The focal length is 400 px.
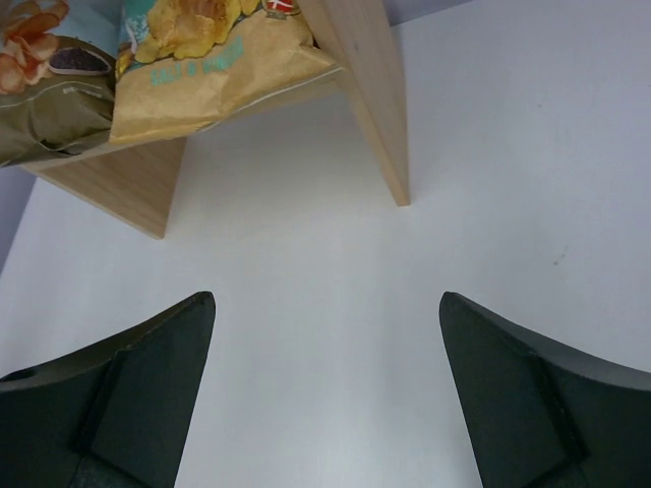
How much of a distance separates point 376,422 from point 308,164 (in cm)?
34.7

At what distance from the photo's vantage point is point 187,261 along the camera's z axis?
0.58 metres

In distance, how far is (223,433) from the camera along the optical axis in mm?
460

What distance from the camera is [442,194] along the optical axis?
47.0 centimetres

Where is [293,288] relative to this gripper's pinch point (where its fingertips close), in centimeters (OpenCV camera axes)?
(-4.3, 3.0, 34.9)

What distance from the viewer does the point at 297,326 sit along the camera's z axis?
0.48 m

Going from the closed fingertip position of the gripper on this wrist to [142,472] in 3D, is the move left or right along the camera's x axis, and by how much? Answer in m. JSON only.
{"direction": "left", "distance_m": 0.043}

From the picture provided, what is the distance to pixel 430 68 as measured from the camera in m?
0.55

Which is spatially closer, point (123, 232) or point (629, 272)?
point (629, 272)

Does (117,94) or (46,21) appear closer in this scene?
(117,94)

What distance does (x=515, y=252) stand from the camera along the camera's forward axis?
41.5 cm

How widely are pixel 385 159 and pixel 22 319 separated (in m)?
0.68

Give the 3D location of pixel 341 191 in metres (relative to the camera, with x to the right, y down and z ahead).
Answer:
(0.015, -0.075, 0.527)

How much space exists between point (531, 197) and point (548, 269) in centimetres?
8.4

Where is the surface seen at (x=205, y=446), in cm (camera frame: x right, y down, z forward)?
(-14.4, 23.2, 46.1)

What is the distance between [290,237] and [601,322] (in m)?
0.35

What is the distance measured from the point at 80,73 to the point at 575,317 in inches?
19.61

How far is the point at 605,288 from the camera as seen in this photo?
372mm

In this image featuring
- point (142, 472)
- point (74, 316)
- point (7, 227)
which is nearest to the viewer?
point (142, 472)

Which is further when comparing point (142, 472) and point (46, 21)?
point (46, 21)

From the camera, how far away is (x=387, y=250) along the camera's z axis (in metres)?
0.47

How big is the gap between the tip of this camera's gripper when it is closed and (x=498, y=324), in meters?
0.06

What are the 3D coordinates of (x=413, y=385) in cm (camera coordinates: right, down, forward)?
(8.5, 14.0, 40.3)

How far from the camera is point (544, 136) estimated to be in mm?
450

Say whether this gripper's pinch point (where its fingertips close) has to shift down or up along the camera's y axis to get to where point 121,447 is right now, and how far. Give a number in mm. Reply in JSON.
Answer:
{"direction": "down", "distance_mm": 23}

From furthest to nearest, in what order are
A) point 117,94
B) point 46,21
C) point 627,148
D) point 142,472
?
point 627,148, point 46,21, point 117,94, point 142,472
